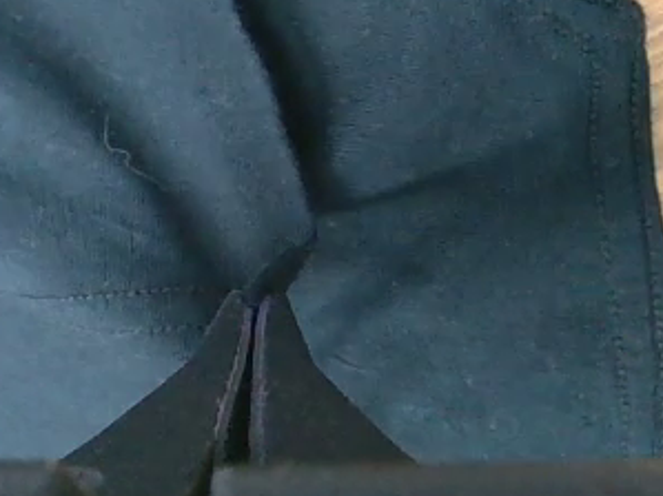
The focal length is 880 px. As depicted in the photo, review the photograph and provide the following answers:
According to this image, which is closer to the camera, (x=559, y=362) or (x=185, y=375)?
(x=185, y=375)

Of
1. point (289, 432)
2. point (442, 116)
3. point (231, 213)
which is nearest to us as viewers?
point (289, 432)

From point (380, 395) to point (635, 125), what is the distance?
0.08 meters

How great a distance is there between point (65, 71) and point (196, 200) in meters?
0.04

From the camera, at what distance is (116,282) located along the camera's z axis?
0.635ft

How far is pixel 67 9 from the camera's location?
0.17 m

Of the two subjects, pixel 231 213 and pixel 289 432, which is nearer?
pixel 289 432

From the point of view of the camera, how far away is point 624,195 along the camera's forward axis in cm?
15.5

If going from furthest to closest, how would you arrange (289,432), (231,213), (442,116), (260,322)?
(231,213)
(442,116)
(260,322)
(289,432)

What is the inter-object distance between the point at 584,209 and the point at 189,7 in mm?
82

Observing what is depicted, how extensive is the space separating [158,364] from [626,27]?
140 mm

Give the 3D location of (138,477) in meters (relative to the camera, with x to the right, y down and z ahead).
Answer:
(-0.017, 0.020, 0.076)

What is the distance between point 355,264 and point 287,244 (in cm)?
1.5

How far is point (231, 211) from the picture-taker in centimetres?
18.4

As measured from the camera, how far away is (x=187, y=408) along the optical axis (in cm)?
9.5

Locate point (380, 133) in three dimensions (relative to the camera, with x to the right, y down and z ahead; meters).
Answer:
(0.009, -0.022, 0.165)

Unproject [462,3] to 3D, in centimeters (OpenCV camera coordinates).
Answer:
(2.2, -4.1, 14.5)

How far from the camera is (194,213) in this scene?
0.613 feet

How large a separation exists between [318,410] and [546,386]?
98 millimetres

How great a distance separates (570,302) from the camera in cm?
17.0

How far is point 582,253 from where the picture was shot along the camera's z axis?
0.16 metres

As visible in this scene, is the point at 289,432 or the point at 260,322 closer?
the point at 289,432

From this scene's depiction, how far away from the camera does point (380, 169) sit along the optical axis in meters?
0.17
